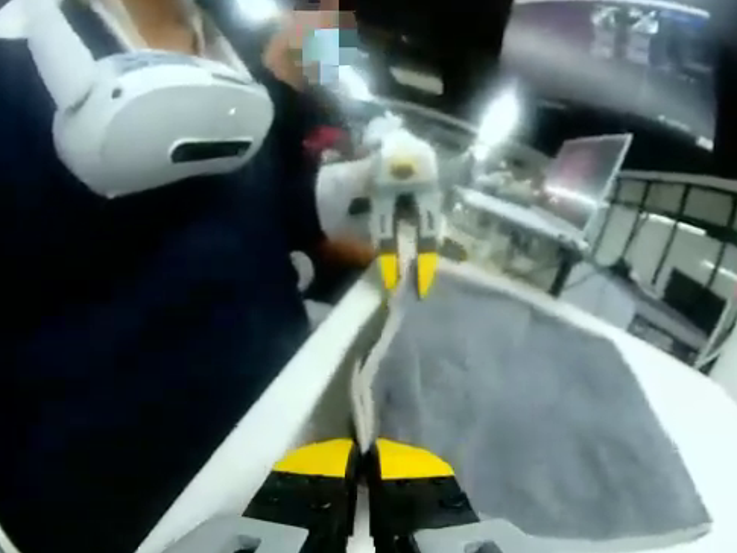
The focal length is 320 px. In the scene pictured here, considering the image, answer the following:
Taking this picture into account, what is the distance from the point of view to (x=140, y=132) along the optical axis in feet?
0.347

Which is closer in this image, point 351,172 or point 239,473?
point 239,473

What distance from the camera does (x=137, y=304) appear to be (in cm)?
16.9

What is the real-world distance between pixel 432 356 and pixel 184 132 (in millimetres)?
245

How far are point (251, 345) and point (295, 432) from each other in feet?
0.367

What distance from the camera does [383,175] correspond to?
0.356 m

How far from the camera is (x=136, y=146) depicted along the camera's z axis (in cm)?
10.8

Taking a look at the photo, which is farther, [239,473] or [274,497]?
[239,473]

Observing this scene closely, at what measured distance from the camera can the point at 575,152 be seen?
620 millimetres

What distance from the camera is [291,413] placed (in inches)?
6.49

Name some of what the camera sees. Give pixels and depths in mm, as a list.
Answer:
- white headset (158, 120): 111 mm

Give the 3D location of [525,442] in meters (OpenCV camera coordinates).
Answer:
(0.114, 0.117, 0.189)

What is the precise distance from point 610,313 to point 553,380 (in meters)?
2.098

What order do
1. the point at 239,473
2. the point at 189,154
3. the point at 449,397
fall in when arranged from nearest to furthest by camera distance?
the point at 239,473 → the point at 189,154 → the point at 449,397

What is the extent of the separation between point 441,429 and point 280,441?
0.337 feet

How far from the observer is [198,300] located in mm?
213

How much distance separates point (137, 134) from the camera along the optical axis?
105mm

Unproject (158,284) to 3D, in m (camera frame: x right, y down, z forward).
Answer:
(-0.142, 0.004, 0.186)
